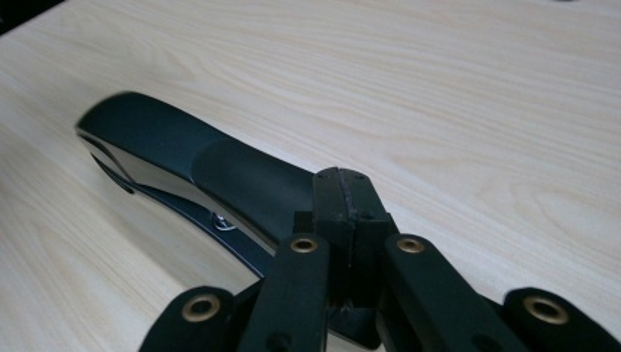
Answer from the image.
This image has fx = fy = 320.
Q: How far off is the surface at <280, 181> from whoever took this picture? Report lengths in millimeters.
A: Maybe 122 mm.
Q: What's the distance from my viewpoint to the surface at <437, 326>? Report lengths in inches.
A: About 2.0 in from the camera.
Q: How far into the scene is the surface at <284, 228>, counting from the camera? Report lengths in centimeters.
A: 10.6 cm or so.
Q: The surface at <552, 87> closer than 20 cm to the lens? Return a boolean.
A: false
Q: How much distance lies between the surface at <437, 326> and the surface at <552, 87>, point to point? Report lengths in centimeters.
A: Around 27.1 cm.
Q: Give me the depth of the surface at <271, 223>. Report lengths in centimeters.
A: The depth is 10.9 cm.
